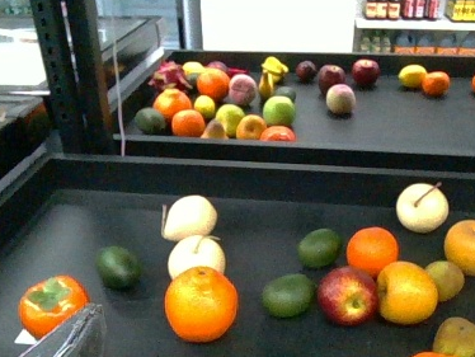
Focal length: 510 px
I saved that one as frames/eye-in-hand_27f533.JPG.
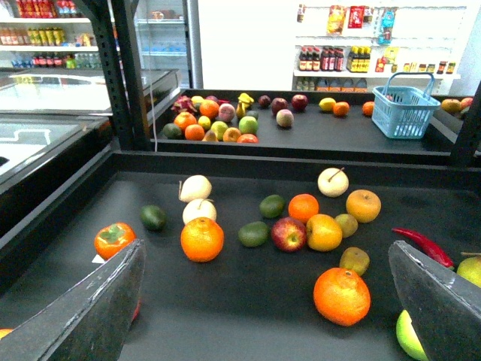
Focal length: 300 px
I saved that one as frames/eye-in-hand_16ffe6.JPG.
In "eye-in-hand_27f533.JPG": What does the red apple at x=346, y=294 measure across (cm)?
Maybe 7.6 centimetres.
